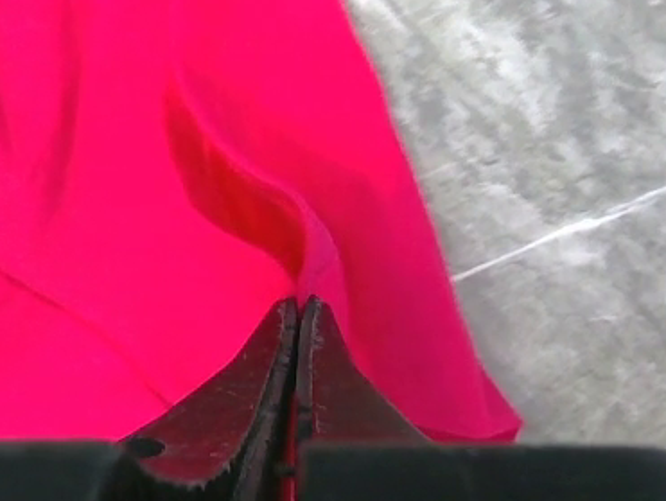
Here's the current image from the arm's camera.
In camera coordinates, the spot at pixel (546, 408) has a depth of 9.0 in.
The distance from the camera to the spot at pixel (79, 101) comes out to 6.4 in.
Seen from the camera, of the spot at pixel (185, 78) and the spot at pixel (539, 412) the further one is the spot at pixel (539, 412).
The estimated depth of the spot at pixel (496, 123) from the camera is 7.4 in.
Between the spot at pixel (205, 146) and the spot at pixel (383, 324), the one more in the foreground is the spot at pixel (205, 146).
